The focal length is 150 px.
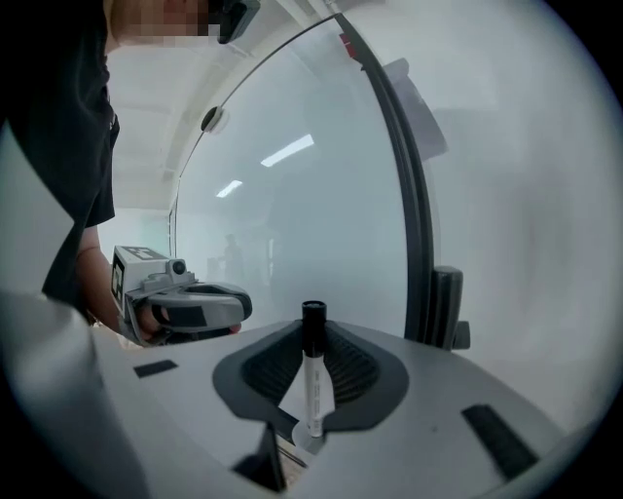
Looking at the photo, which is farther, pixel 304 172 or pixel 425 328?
pixel 304 172

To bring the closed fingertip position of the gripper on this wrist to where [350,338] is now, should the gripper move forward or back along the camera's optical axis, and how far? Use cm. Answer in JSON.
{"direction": "back", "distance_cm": 2.9}

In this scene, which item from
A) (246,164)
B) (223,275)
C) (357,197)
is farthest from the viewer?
(223,275)

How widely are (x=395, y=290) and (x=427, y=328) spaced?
0.144 feet

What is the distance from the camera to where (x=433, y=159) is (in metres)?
0.103

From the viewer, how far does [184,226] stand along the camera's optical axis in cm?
60.2

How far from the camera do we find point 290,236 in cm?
19.2

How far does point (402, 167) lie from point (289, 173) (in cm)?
14.0

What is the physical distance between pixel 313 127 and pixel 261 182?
0.118 m

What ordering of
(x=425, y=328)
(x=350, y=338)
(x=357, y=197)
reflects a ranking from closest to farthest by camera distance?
(x=350, y=338), (x=425, y=328), (x=357, y=197)

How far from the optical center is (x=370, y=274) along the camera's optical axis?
0.444 feet

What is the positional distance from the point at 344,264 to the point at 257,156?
0.238 meters

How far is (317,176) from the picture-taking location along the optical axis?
163 millimetres

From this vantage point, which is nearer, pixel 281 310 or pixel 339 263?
pixel 339 263

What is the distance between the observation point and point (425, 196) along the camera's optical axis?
9.8cm

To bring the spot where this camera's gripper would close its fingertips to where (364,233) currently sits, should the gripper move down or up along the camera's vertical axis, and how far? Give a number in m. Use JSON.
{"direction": "up", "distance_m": 0.068}

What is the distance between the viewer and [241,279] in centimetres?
27.2

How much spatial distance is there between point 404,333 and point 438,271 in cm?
6.7

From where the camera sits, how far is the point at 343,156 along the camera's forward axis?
0.470ft

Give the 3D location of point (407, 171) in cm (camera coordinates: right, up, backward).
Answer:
(8.1, 6.6, -10.4)

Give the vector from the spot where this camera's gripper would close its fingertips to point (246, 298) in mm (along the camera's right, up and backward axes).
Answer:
(-51, 9, -14)

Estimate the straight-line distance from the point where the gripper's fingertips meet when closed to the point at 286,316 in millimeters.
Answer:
115

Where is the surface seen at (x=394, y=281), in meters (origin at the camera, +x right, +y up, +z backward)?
(0.075, -0.030, -0.122)

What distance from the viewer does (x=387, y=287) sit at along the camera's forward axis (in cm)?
12.6

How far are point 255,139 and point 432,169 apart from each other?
290 millimetres

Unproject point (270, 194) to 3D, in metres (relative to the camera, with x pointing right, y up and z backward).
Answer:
(-0.064, 0.082, -0.212)

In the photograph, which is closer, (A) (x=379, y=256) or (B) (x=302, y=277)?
(A) (x=379, y=256)
